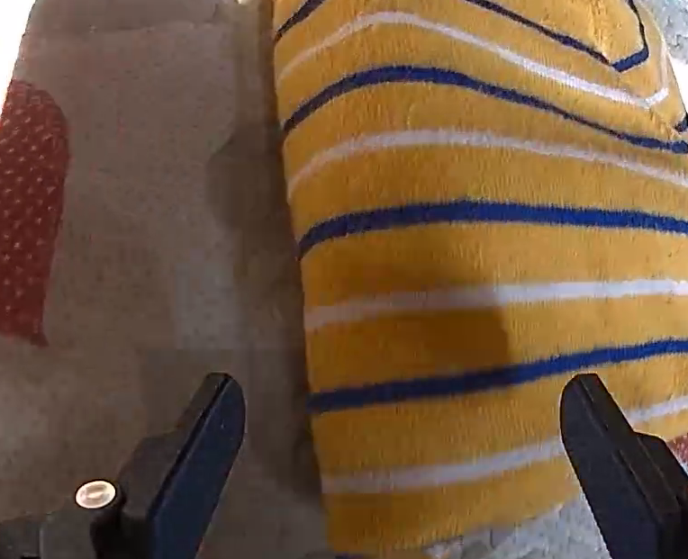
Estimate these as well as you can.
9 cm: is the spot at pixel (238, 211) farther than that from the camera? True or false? True.
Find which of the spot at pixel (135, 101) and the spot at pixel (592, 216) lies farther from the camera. spot at pixel (135, 101)
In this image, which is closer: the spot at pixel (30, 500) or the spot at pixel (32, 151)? spot at pixel (30, 500)
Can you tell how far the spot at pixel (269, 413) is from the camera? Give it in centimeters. 16
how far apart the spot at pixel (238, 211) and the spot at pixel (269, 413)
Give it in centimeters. 6
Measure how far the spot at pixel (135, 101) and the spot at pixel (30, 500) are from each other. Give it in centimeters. 13
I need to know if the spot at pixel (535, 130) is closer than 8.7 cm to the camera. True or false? False.
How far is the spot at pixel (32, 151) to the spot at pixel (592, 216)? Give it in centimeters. 18
